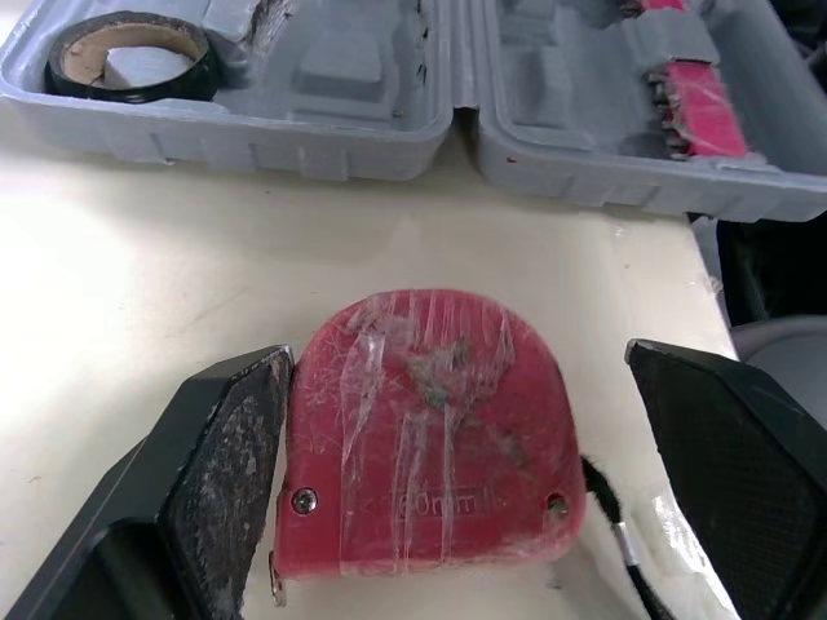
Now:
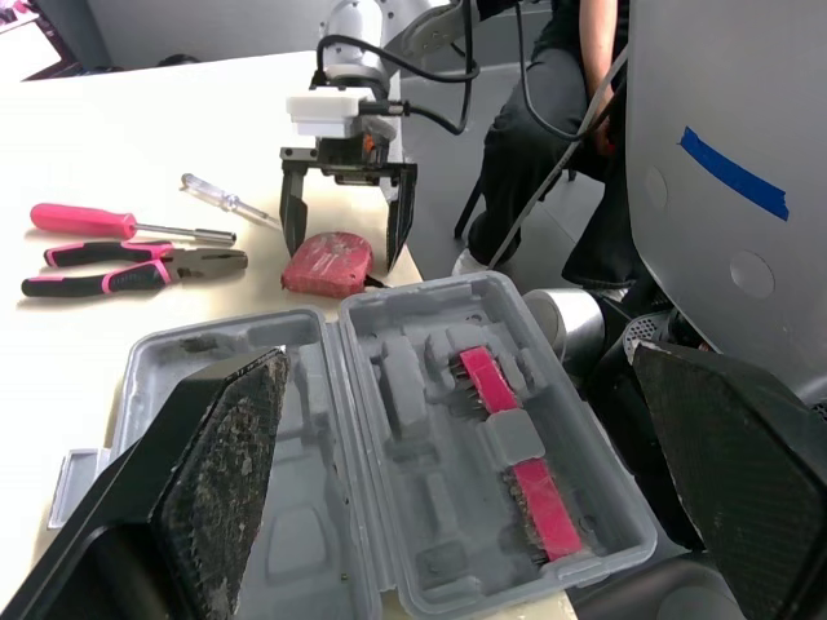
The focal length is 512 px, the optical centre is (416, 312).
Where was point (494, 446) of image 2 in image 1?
[646, 38]
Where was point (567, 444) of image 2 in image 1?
[743, 79]
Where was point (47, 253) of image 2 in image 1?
out of view
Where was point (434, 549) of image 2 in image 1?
[534, 113]
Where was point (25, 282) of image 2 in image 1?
out of view
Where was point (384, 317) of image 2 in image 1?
out of view
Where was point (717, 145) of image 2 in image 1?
out of view
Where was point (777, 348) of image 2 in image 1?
out of view
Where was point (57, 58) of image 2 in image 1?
out of view
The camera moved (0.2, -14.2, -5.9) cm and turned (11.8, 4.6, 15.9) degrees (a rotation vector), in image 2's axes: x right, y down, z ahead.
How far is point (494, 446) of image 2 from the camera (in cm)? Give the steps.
Match in image 1: (646, 38)
Lens distortion: small
Corrected for the turn = (646, 38) rotated by (-11.8, -4.6, -15.9) degrees = (521, 126)
Parallax in y = 126 - 446 = -320 px
Pixels from centre = 126 - 312 = -186 px
Depth = (focal length * move down - pixels from centre * move ahead) / parallax = (512 * (-14.2) - (-186) * (-5.9)) / (-320) = (-7270.4 - 1097.4) / (-320) = -8367.8 / (-320) = 26.1 cm
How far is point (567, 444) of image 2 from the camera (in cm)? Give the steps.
Match in image 1: (743, 79)
Lens distortion: small
Corrected for the turn = (743, 79) rotated by (-11.8, -4.6, -15.9) degrees = (613, 138)
Parallax in y = 138 - 444 = -306 px
Pixels from centre = 138 - 312 = -174 px
Depth = (focal length * move down - pixels from centre * move ahead) / parallax = (512 * (-14.2) - (-174) * (-5.9)) / (-306) = (-7270.4 - 1026.6) / (-306) = -8297 / (-306) = 27.1 cm
